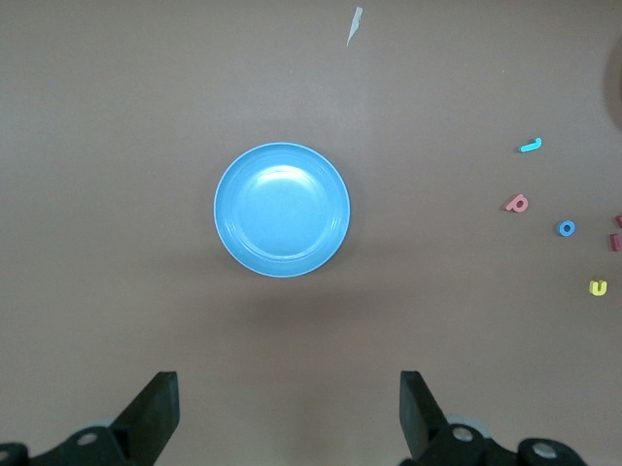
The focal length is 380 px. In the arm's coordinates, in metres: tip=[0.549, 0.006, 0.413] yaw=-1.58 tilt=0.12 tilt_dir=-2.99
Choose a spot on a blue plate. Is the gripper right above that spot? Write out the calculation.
Blue plate: pixel (282, 203)
Where the gripper would land: (301, 222)
Offset right in the picture ≈ -0.027 m
Offset up in the picture ≈ 0.030 m
Picture right, in the arm's axes = (cos(yaw), sin(yaw)) = (cos(-1.58), sin(-1.58)) = (-0.009, -1.000)
Picture up, in the arm's axes = (-sin(yaw), cos(yaw)) = (1.000, -0.009)
Move = offset right × picture right + offset up × picture up = -0.027 × (-0.009, -1.000) + 0.030 × (1.000, -0.009) = (0.030, 0.027) m
New position = tip + move = (0.549, 0.006) + (0.030, 0.027) = (0.579, 0.033) m
Distance to move = √(0.030² + 0.027²) = 0.040 m
Lined up (within 0.02 m)? 0.040 ≥ 0.02, so no
